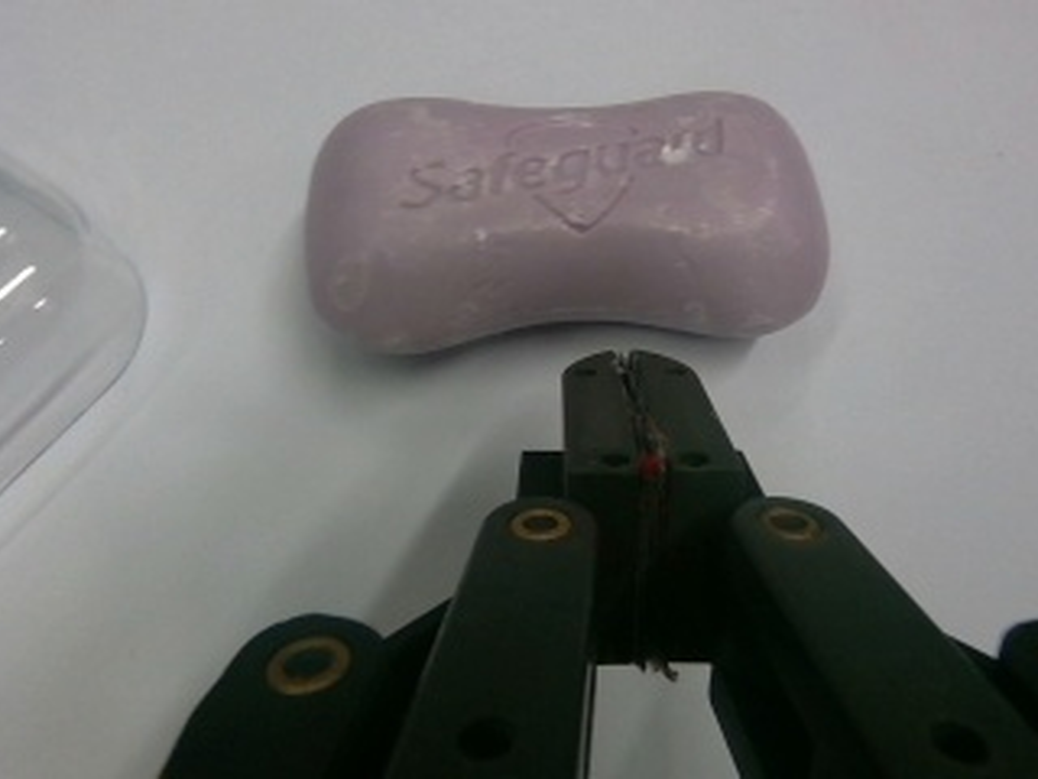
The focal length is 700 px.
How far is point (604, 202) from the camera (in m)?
0.116
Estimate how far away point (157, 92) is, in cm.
16.1
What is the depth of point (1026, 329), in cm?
14.7
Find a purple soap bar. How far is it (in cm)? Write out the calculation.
Pixel: (504, 219)
Edge pixels: (309, 226), (821, 220)
Size in the image = √((821 − 309)² + (226 − 220)²) = 512 px
Physical size ≈ 8.8 cm
Distance = focal length × physical size ÷ size in the image = 700 × 8.8 ÷ 512 = 12.0 cm
